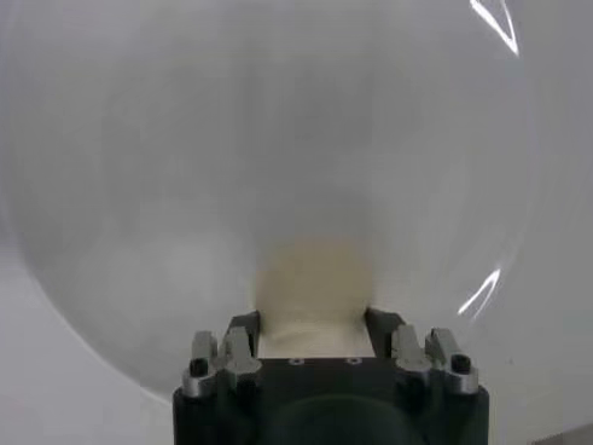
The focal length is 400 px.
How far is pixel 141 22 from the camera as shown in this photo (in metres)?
0.21

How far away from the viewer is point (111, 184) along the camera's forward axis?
21.6cm

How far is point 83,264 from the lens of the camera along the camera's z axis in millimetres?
215

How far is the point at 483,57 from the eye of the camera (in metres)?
0.26

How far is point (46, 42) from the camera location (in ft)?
0.65

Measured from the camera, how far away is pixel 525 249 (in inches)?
11.76

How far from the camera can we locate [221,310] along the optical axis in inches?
9.52

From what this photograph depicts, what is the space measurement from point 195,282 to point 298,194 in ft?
0.27

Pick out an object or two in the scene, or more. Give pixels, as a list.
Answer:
- bun (313, 288)

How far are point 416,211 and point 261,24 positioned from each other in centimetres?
15.0

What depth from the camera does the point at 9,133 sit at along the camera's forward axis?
7.77 inches

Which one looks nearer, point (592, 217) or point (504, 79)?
point (504, 79)

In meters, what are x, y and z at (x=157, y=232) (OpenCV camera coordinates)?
(-0.078, 0.006, 0.226)

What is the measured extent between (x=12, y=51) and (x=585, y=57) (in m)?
0.37

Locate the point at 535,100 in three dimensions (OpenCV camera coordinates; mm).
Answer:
(172, -87, 285)

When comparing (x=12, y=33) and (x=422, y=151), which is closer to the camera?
(x=12, y=33)

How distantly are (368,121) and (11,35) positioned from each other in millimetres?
197
